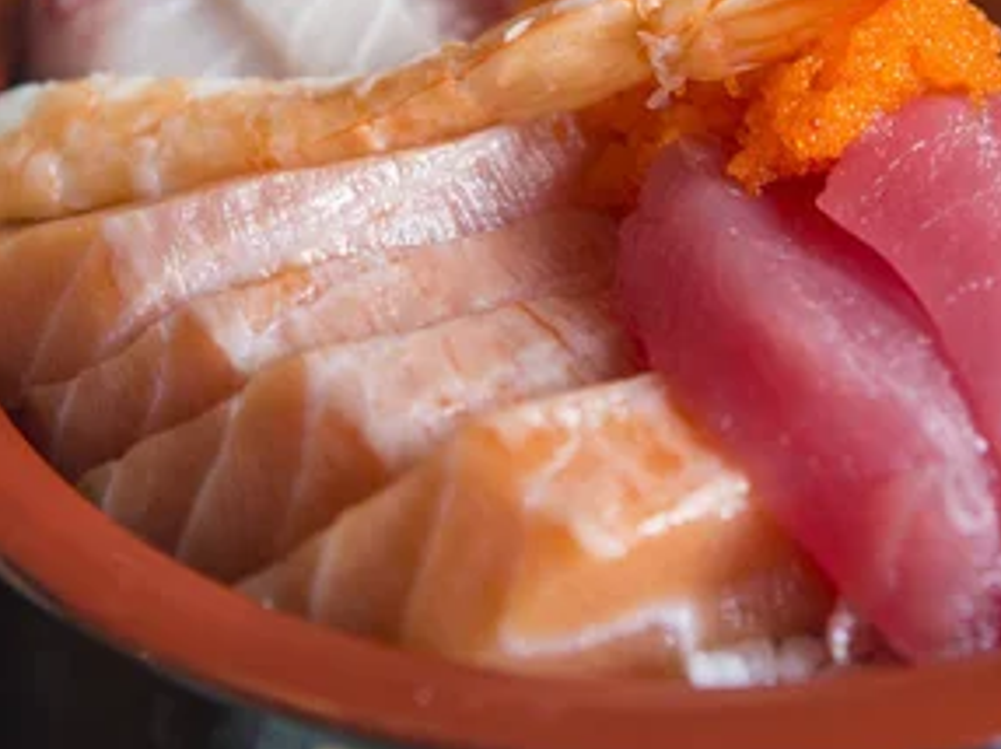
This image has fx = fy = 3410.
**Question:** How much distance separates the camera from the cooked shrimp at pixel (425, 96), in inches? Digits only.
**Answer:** 11.4

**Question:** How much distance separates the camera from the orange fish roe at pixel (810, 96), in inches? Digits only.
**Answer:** 11.0

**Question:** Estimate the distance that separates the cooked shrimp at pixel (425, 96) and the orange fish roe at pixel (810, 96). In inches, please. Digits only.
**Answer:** 1.3

